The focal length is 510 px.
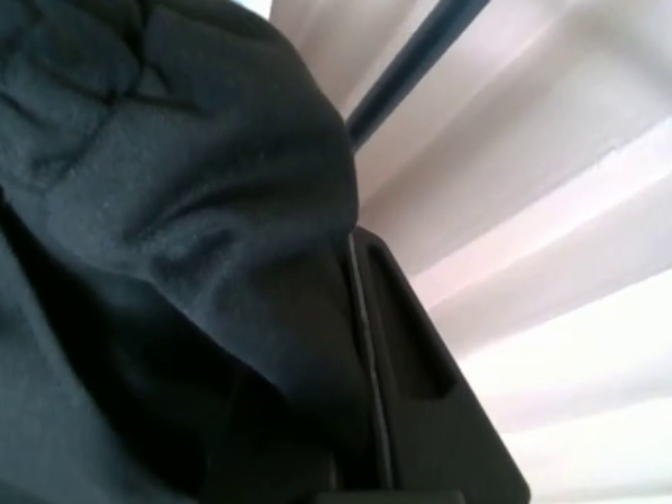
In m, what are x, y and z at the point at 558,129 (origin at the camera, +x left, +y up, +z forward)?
(-0.237, 0.132, 0.571)

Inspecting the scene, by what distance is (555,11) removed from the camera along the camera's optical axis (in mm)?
522

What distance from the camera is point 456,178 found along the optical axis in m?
0.68

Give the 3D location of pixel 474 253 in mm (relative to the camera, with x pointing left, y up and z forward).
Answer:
(-189, -3, 725)

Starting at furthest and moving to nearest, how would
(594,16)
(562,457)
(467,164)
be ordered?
1. (562,457)
2. (467,164)
3. (594,16)

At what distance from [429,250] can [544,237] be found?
0.542 ft

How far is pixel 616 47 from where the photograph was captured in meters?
0.50

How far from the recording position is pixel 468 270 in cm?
74.7

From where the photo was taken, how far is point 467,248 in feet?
2.38

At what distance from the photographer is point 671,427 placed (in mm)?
731

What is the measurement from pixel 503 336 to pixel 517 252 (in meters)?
0.16

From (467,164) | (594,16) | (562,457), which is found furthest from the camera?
(562,457)

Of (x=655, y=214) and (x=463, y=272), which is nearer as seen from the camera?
(x=655, y=214)

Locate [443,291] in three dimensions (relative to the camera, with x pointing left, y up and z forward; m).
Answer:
(-0.161, -0.060, 0.795)

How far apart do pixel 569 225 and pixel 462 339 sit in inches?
11.06

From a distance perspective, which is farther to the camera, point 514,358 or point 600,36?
point 514,358

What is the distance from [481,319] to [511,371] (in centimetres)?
10.9

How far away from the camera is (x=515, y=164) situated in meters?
0.62

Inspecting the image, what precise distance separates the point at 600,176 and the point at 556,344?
0.898 feet

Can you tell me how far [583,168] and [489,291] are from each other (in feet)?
0.76

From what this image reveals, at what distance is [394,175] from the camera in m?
0.74

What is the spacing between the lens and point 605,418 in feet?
2.56

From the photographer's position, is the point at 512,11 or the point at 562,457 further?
the point at 562,457
